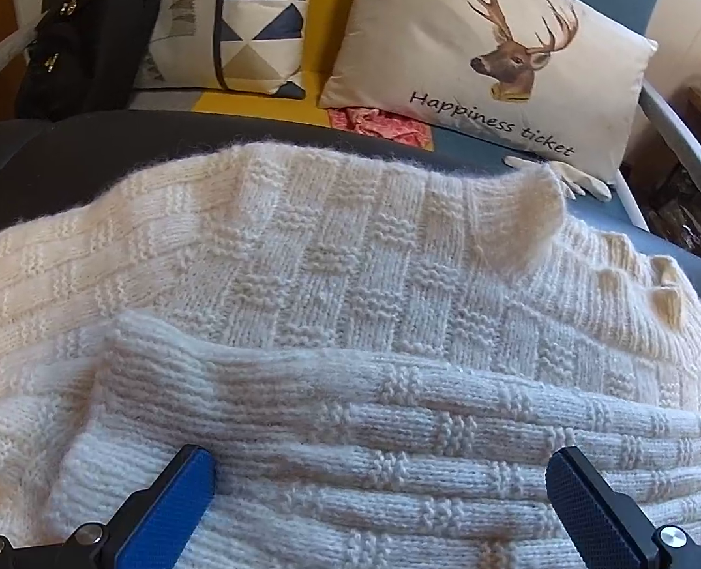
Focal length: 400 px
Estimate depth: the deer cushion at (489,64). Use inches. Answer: Approximately 18.6 in.
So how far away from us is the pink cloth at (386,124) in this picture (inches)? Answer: Approximately 21.1 in.
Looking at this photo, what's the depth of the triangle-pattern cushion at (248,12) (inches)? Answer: Approximately 18.1 in.
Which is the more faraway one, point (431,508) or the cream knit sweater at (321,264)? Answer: The cream knit sweater at (321,264).
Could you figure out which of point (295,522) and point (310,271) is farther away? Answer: Point (310,271).
